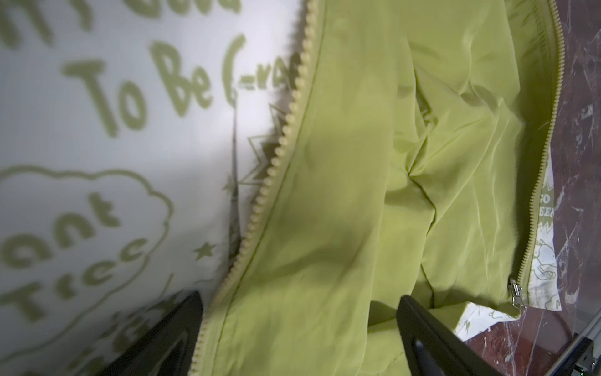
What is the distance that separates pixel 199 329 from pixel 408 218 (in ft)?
0.464

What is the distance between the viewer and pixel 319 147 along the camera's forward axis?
0.089 meters

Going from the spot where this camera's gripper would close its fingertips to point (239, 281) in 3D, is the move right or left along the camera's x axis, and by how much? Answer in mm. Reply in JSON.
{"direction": "left", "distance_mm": 25}

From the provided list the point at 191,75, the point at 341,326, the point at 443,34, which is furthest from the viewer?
the point at 443,34

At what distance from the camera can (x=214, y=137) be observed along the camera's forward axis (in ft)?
0.234

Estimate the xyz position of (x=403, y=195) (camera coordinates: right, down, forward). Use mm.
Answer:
(76, 6, 154)

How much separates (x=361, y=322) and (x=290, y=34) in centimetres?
13.0

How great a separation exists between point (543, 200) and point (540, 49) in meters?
0.151

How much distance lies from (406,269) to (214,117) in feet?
0.537

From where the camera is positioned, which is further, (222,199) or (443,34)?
(443,34)

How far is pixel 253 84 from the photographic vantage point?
0.234ft

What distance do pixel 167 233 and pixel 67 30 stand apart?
5.5cm

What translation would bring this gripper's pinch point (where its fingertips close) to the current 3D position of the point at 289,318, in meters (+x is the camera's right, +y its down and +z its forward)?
(-0.004, 0.006, 0.004)

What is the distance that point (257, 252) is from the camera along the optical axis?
0.091m

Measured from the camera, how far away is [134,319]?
7.6 cm

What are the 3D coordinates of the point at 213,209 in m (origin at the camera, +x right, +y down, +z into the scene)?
(-0.033, 0.008, 0.080)

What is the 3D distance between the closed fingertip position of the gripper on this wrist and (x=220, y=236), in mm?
46

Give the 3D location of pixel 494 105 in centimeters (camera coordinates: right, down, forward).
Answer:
(16.3, -6.3, 17.5)

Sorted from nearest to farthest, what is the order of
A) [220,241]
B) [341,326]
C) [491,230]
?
1. [220,241]
2. [341,326]
3. [491,230]

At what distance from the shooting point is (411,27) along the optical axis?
127 millimetres

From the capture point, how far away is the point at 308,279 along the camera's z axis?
0.098 metres

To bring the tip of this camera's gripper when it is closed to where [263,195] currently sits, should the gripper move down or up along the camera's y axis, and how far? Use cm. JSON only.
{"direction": "up", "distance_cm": 4.8}

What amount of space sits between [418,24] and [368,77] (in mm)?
76

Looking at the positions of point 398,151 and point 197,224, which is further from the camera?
point 398,151

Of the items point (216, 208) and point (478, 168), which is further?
point (478, 168)

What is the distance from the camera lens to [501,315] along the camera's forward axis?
0.743ft

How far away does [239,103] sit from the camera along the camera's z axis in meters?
0.071
